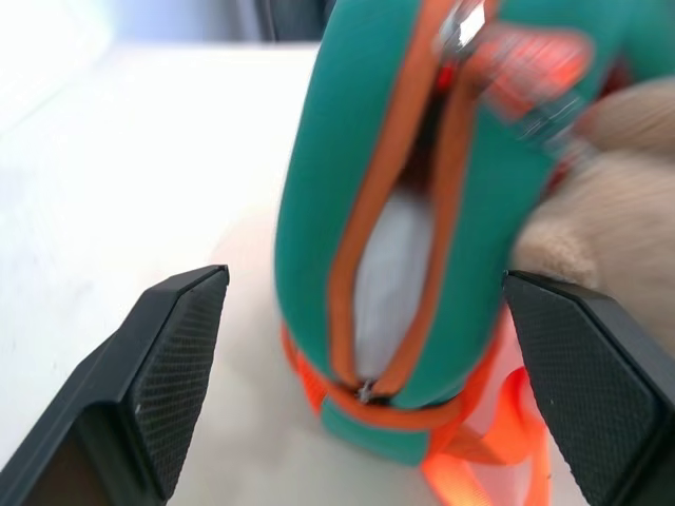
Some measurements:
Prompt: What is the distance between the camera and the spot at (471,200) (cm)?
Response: 9.6 centimetres

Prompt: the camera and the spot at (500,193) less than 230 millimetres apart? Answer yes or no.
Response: Yes

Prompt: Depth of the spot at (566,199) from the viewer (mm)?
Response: 92 millimetres

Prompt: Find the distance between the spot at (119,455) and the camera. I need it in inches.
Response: 2.4 inches

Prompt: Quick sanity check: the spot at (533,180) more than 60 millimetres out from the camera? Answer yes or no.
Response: Yes

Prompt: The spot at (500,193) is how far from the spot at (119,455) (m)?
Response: 0.089 metres

